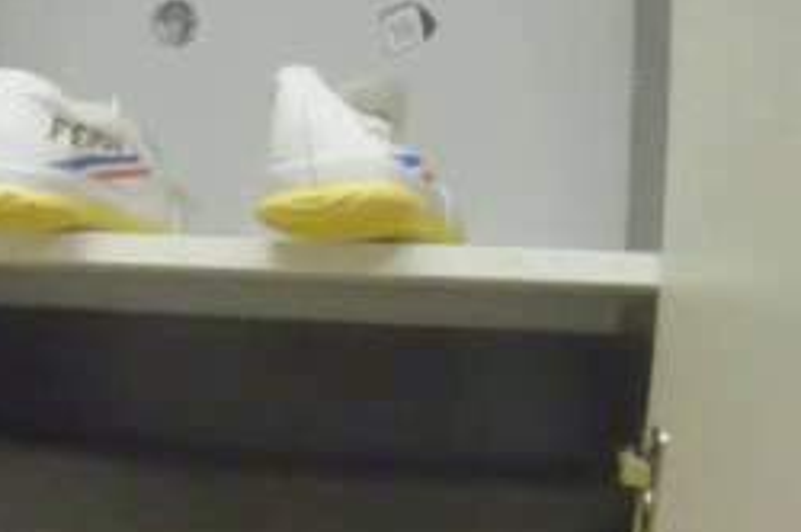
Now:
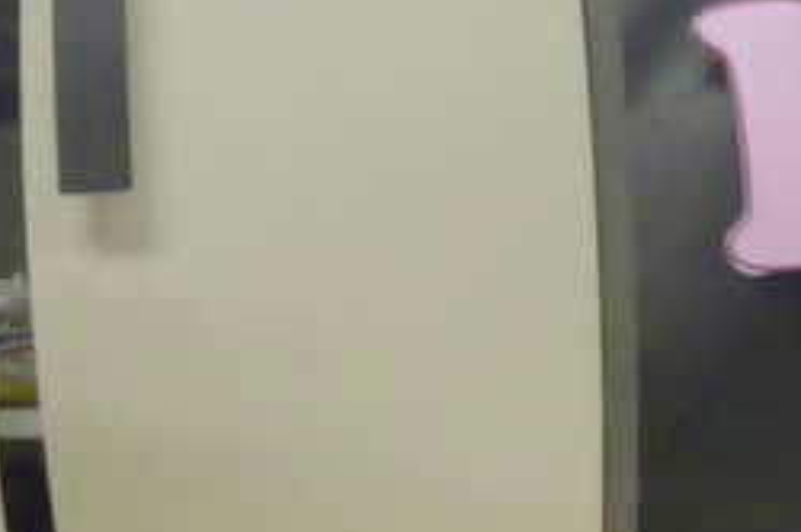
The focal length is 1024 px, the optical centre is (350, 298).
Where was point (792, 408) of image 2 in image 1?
out of view
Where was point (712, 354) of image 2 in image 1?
out of view
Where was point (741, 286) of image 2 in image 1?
out of view
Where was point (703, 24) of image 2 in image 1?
out of view
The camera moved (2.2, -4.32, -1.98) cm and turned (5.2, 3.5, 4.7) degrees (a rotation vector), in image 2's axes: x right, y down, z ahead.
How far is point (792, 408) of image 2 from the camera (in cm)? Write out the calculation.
Same point in image 1: out of view, so can't triangulate
Depth ≈ 95.9 cm
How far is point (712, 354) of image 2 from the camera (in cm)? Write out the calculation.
Same point in image 1: out of view, so can't triangulate
Depth ≈ 96.0 cm
